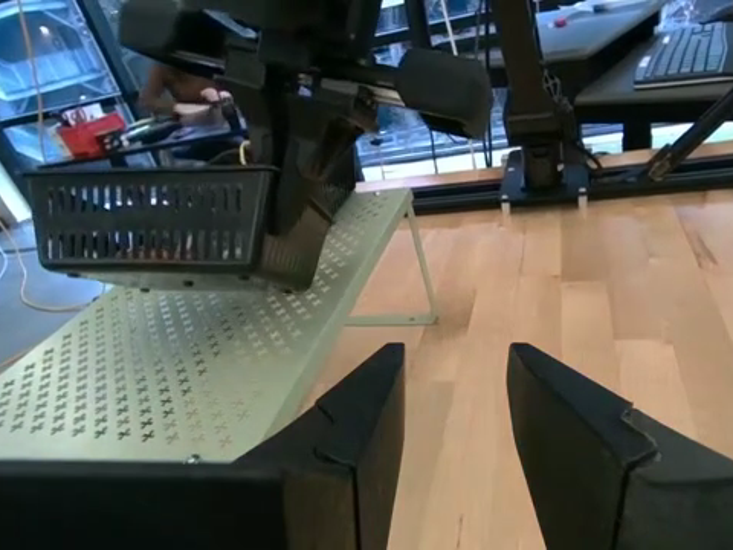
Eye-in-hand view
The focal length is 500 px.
1. What depth does the camera see the spot at pixel (495, 382) at? Report lengths in inches.
About 17 inches.
2. Is the spot at pixel (529, 51) more distant from the camera than 45 inches?
No.
3. Need depth of the spot at pixel (171, 277) from the camera. Report lengths in inches.
About 11 inches.
